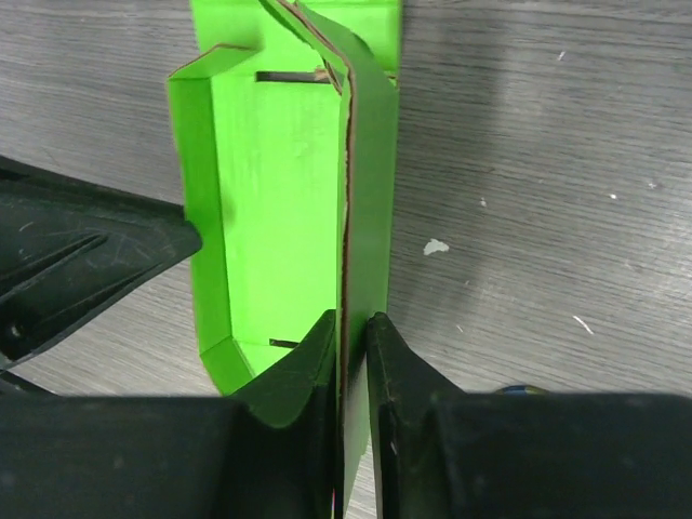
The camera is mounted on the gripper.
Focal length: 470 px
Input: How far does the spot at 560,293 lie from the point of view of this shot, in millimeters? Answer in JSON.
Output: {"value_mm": 177}
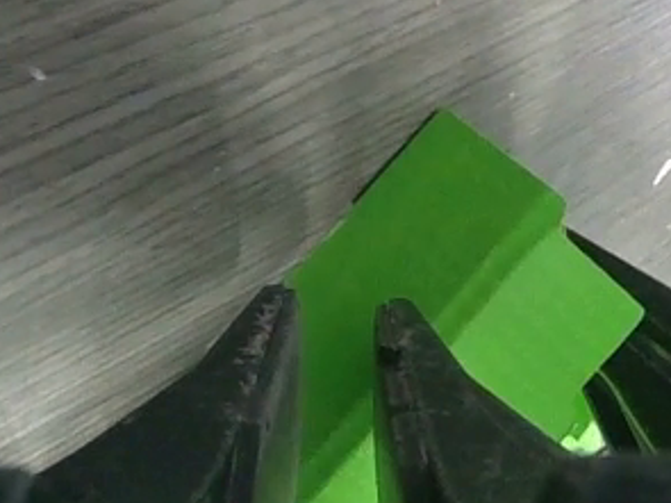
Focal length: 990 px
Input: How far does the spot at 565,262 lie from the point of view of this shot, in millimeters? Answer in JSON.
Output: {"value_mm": 156}
